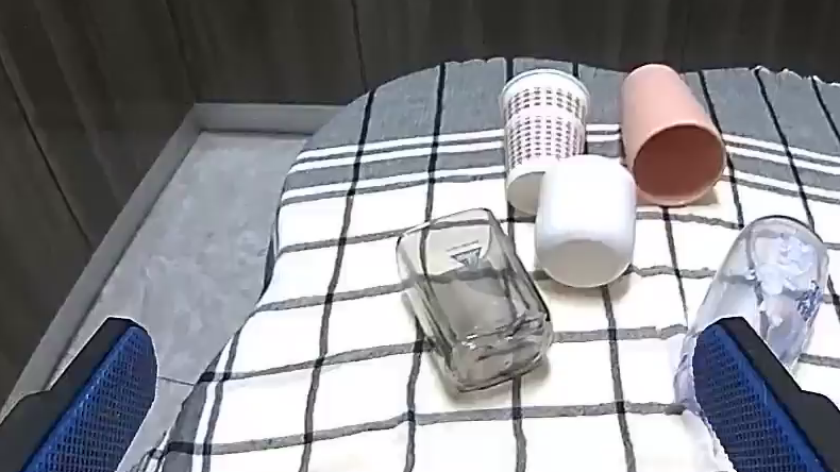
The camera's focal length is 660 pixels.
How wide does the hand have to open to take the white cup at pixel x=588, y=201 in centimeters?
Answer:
6.3cm
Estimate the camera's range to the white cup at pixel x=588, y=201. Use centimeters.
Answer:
40.1cm
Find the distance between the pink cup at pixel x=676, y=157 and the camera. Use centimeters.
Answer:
47.8cm
